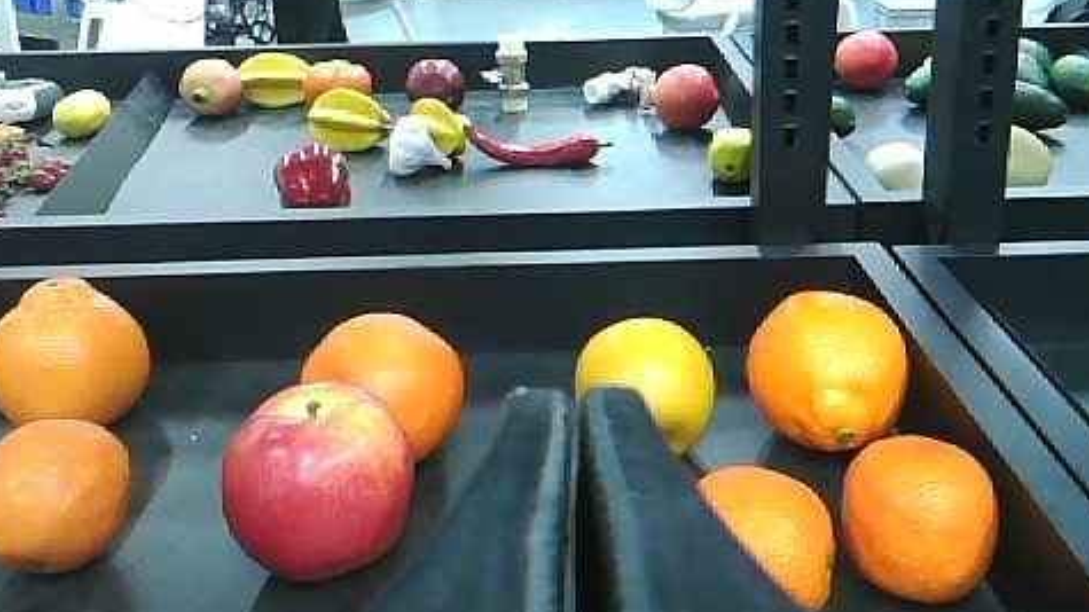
the red apple near (315, 477) grip opening:
92 millimeters
camera range to the red apple near (315, 477):
547 millimeters
